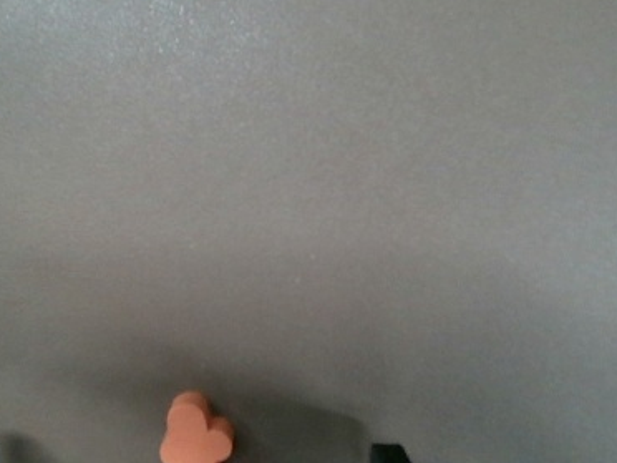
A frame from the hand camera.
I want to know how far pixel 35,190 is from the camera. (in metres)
Roughly 0.144 m.
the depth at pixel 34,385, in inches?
I'd say 5.8 in.
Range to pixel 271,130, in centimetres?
I'd say 14.7 cm.
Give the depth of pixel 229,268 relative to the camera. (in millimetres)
That's 149 mm.
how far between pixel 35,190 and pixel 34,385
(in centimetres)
Looks like 4.7 cm.
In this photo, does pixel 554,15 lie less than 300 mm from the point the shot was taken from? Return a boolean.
true
